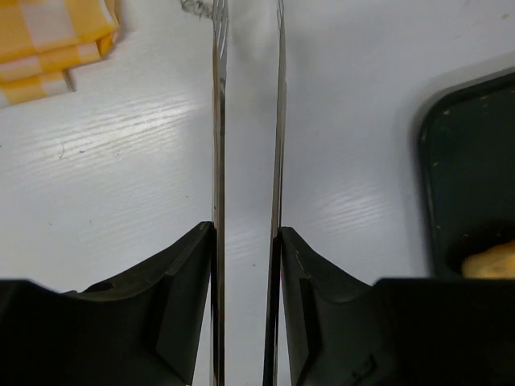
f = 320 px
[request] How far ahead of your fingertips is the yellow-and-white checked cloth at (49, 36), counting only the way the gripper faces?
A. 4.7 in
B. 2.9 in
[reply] A
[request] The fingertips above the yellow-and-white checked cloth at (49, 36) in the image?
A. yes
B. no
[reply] B
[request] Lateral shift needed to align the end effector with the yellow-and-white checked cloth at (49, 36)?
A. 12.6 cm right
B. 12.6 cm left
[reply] B
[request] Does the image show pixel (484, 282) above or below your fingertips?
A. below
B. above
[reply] A
